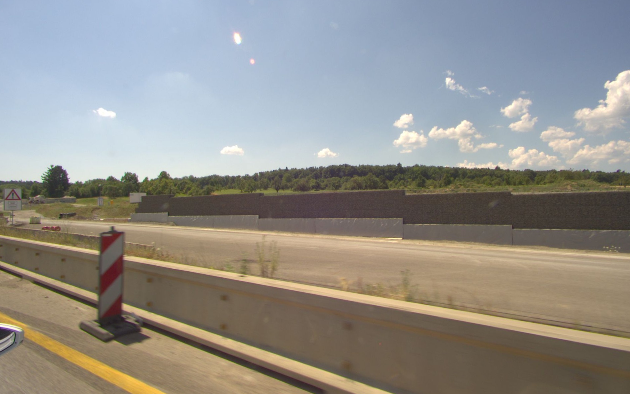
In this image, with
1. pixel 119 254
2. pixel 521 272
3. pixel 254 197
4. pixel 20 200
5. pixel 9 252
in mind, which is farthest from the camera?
pixel 254 197

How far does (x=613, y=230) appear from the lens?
1039 inches

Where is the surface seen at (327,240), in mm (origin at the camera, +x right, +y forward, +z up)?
(1157, 30551, -3927)

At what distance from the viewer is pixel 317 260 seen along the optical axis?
729 inches

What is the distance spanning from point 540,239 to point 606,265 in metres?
10.0

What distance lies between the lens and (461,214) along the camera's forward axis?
32275mm

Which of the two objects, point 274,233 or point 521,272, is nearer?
point 521,272

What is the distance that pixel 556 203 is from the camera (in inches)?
1118

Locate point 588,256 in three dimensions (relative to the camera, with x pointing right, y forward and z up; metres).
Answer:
(19.63, 23.53, -4.09)

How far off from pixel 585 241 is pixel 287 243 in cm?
2464

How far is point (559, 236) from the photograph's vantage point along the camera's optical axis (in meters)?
28.0

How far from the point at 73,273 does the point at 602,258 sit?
95.4ft

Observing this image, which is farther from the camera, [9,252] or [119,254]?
[9,252]

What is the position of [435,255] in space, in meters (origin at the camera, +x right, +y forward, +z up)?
(7.92, 21.55, -3.72)

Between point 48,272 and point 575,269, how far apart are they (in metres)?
21.9

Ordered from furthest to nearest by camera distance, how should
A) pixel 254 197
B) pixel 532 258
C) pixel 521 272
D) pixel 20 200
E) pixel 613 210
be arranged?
pixel 254 197 > pixel 20 200 > pixel 613 210 > pixel 532 258 > pixel 521 272

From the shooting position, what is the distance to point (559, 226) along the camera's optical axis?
28223mm

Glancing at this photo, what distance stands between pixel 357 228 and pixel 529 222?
54.2 ft

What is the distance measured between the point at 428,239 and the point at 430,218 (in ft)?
6.86

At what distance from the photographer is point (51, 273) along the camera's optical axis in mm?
6507

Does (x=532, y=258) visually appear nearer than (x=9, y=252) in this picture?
No

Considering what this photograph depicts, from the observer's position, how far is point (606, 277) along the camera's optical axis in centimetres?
1529

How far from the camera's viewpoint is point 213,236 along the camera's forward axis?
32.7m
